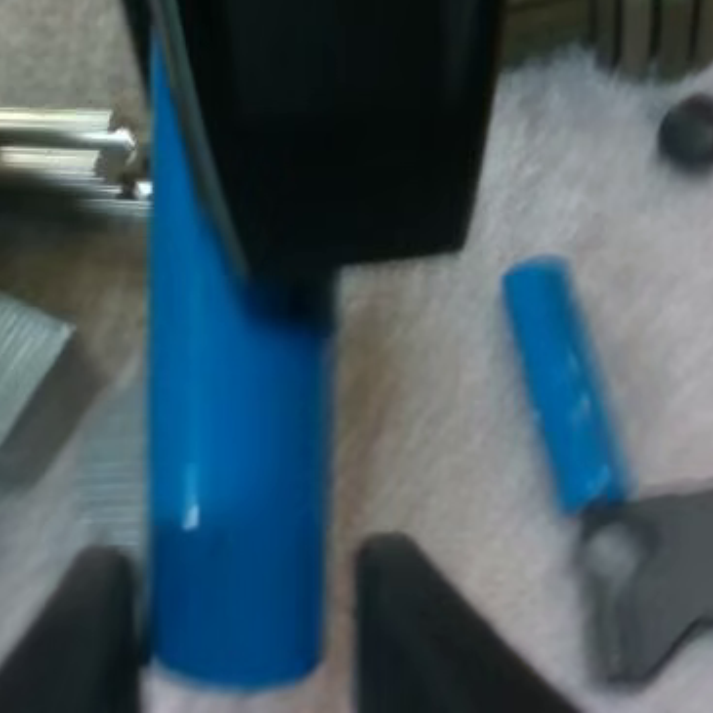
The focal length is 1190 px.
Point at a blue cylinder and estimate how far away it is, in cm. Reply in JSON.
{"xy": [241, 356], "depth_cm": 11.0}
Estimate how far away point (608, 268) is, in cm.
32.4
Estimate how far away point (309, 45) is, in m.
0.090
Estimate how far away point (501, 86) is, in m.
0.370
